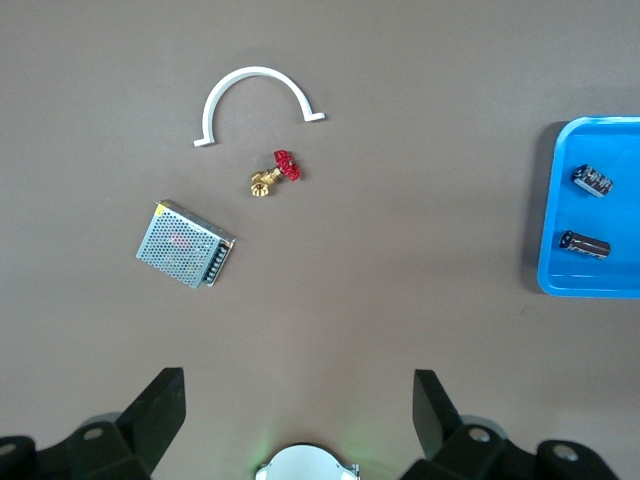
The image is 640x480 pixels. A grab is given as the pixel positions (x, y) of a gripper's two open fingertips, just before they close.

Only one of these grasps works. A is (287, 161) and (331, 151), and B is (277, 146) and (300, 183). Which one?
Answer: B

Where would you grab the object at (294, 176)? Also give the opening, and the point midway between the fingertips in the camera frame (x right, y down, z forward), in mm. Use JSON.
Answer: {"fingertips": [[278, 172], [300, 157]], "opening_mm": 40, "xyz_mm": [-52, -120, 587]}

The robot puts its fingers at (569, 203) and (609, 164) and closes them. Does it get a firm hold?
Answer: Yes

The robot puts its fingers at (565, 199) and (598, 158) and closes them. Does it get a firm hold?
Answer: Yes

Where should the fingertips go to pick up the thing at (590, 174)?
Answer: [[573, 194], [596, 166]]

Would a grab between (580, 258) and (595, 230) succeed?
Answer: Yes

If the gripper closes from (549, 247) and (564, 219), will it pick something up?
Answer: No

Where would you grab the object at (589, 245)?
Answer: [[573, 255], [586, 228]]

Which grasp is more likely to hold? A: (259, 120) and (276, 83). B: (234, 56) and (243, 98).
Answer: B

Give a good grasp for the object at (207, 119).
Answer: [[245, 63], [250, 84]]

